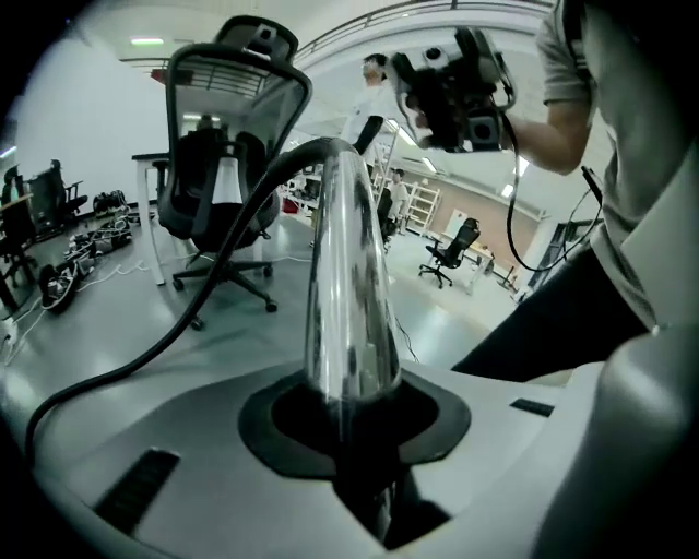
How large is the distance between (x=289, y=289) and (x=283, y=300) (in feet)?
0.408

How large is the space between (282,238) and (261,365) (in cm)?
149.2

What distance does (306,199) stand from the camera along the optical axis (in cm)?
242.0

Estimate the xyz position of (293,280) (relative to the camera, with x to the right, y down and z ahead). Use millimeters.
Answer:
(-417, 26, 1177)

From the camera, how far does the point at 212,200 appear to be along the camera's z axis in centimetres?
43.7

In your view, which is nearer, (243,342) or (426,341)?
(243,342)

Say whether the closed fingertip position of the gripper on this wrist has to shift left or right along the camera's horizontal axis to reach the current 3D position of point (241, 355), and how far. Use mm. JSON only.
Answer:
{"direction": "left", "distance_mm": 475}

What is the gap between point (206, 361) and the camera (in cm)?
50.8

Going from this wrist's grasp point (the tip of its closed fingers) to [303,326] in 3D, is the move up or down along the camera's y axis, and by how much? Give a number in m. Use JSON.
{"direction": "down", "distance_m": 0.217}

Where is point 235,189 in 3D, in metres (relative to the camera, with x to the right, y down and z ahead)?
(-0.401, -0.306, 0.471)

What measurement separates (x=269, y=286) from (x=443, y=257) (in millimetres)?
2506

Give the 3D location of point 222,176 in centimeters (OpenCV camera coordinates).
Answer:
(-42.9, -33.8, 42.2)

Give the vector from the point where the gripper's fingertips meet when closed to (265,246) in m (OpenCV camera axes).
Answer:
(-0.839, -0.354, 1.409)

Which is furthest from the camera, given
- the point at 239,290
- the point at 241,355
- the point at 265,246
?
the point at 265,246

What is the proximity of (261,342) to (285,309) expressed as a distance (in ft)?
0.841

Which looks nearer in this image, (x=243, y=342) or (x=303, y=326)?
(x=243, y=342)

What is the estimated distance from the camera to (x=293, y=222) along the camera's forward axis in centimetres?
245.7

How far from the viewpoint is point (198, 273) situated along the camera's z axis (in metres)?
0.773

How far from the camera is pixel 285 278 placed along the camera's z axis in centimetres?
116.4

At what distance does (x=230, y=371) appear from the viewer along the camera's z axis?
1.719ft

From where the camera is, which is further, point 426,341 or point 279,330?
point 426,341

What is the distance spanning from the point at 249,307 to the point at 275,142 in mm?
821

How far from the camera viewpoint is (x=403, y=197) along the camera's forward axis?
2.827m

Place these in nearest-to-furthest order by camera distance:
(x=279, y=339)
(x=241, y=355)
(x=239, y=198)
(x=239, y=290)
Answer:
(x=239, y=198), (x=241, y=355), (x=279, y=339), (x=239, y=290)

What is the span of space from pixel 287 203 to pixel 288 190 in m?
0.265

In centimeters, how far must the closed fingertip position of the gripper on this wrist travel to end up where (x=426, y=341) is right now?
113.1

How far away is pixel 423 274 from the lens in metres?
2.465
